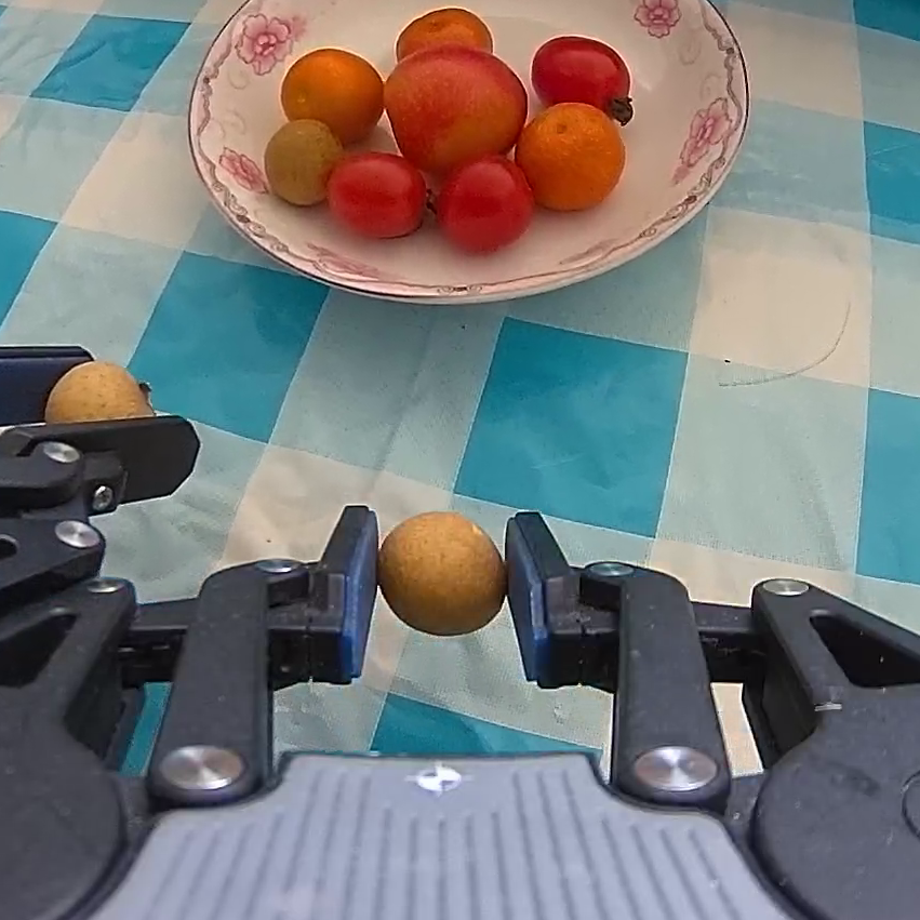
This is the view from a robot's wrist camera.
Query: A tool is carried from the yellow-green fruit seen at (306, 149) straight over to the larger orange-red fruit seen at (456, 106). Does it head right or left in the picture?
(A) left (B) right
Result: B
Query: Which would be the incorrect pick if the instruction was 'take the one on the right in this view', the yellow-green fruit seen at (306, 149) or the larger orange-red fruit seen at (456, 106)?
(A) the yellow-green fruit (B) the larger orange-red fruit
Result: A
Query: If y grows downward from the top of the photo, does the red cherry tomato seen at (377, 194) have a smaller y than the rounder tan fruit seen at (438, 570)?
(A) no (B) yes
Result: B
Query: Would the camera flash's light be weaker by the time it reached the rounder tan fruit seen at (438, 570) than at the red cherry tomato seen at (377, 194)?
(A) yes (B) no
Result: B
